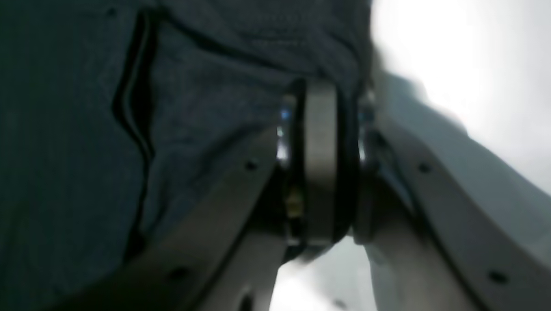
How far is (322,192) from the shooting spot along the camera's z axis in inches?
3.75

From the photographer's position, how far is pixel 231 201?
7.8cm

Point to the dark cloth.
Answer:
[55,120]

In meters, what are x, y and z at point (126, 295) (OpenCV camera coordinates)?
(-0.021, 0.020, 0.058)

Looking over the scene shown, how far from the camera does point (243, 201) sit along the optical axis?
7.8 cm

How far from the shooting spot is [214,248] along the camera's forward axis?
2.61 inches

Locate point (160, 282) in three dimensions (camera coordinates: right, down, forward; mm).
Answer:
(-17, 19, 60)

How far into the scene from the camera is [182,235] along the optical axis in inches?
2.76

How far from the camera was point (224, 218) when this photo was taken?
7.3cm

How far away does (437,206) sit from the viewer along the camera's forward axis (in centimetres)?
6.9

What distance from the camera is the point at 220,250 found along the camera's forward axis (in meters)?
0.066
